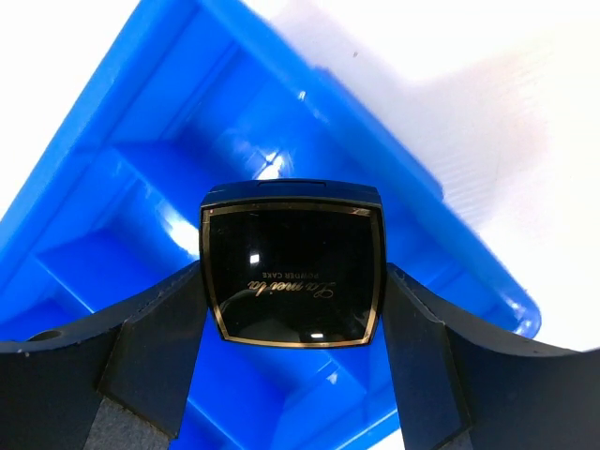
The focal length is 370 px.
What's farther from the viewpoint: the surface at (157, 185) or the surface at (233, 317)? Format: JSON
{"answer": "surface at (157, 185)"}
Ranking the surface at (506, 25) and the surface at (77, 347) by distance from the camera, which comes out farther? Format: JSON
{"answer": "surface at (506, 25)"}
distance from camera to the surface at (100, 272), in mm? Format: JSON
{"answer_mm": 221}
